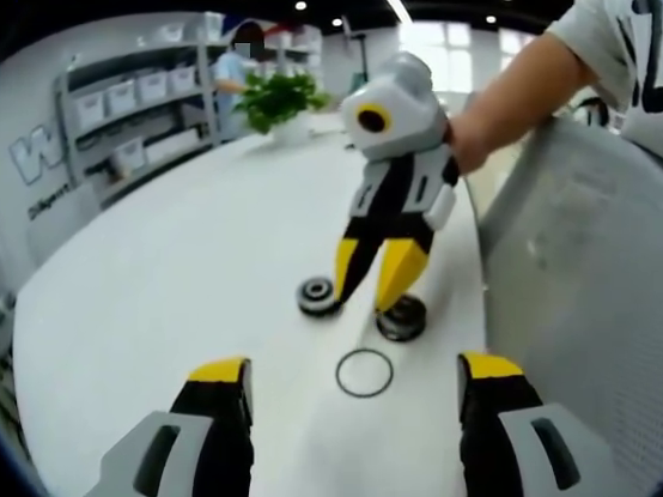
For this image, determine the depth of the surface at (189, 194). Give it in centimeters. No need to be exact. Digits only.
61
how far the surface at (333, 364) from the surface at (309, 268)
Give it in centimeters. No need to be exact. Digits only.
13
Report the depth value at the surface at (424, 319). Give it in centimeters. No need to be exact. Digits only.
20
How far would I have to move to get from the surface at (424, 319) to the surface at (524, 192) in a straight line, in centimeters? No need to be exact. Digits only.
22
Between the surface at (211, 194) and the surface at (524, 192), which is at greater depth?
surface at (211, 194)
